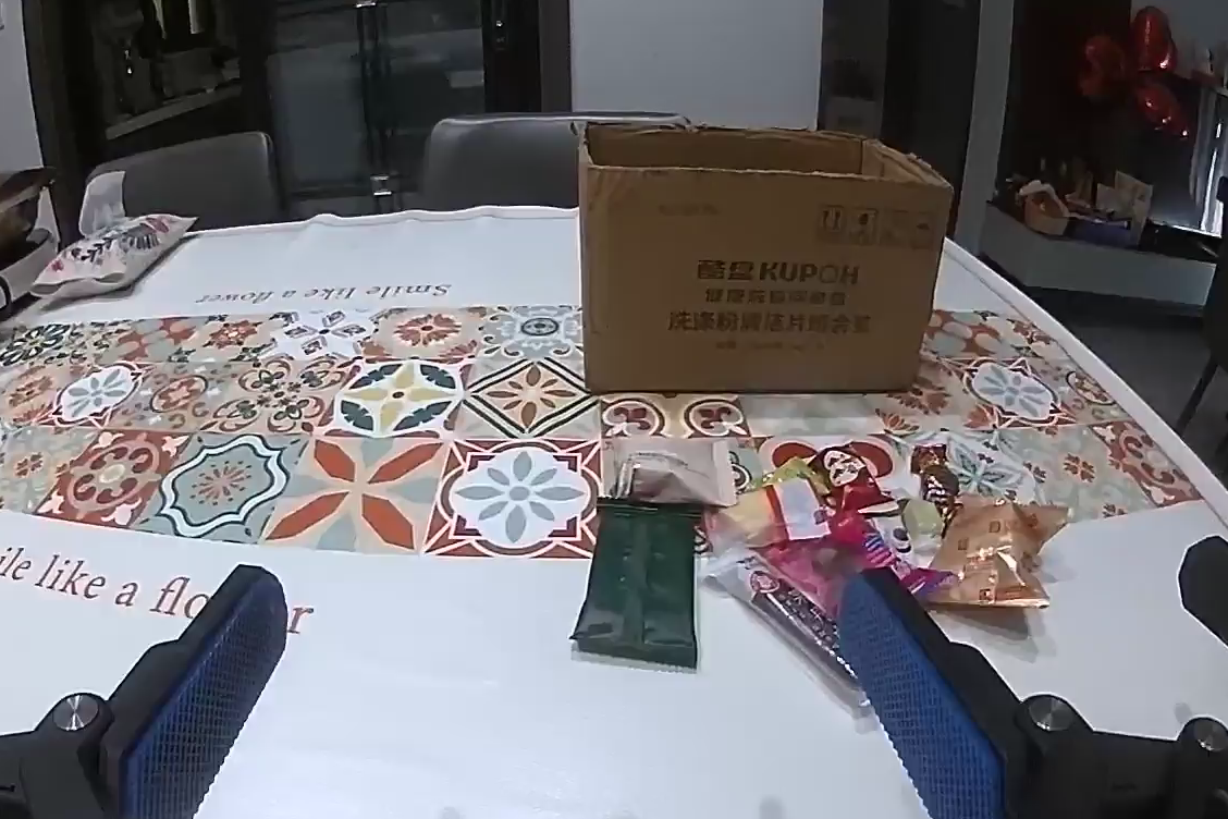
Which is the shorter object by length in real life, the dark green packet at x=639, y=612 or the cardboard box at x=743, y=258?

the dark green packet

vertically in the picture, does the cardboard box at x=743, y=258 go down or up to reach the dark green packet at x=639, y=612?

down

